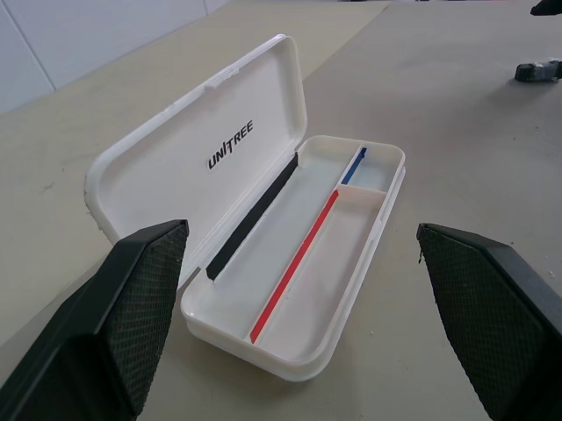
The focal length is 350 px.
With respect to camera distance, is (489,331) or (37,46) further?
(37,46)

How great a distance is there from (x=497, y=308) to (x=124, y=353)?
71mm

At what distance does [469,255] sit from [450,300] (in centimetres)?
1.5

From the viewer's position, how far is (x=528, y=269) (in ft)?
0.221

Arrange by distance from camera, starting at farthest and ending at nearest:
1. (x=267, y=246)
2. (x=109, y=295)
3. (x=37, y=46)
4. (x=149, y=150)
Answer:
(x=37, y=46), (x=267, y=246), (x=149, y=150), (x=109, y=295)

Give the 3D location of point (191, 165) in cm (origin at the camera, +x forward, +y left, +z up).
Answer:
(17.8, 4.6, 2.4)

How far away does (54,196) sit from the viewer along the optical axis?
0.317 metres

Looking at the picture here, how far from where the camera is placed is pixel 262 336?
0.170 m

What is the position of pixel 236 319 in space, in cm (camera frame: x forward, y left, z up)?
(17.6, 2.3, -5.5)

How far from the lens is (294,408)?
147mm

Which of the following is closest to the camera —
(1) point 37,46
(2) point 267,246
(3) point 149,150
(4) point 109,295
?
(4) point 109,295

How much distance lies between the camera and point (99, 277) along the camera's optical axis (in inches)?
2.53

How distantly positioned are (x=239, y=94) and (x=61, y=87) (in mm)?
493

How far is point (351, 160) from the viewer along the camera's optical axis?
0.853ft

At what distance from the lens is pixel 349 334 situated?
166 millimetres

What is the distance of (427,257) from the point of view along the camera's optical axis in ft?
0.324

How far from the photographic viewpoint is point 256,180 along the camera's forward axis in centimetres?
24.5

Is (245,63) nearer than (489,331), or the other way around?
(489,331)

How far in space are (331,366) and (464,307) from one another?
0.095m

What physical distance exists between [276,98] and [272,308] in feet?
0.487

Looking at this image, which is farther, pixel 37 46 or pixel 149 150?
pixel 37 46

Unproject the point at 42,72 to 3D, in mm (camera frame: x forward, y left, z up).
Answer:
(519, 362, 213)

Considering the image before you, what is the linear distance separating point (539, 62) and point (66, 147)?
51.9 centimetres
